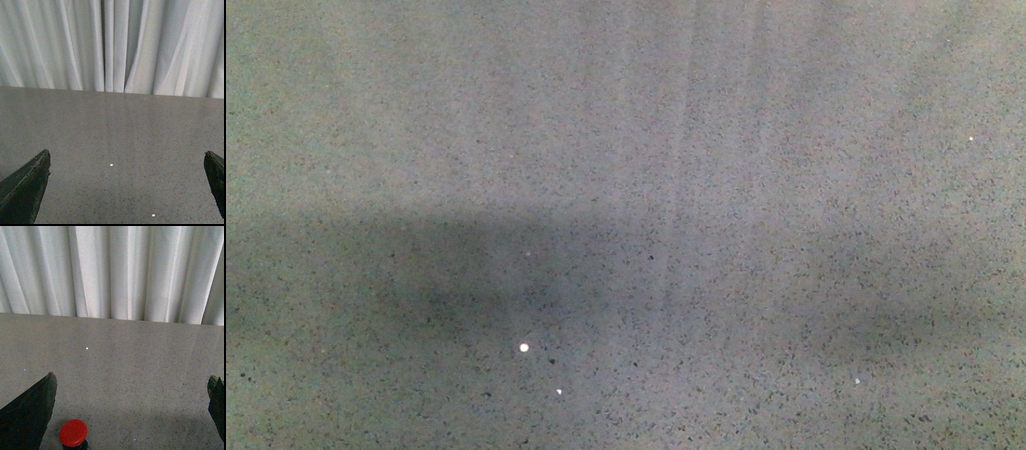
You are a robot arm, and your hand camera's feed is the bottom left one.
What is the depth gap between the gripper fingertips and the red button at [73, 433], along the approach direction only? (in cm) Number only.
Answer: 7.7
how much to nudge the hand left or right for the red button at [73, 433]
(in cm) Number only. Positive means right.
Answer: -6.3
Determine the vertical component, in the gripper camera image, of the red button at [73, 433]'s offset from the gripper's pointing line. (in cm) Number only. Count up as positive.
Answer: -16.5
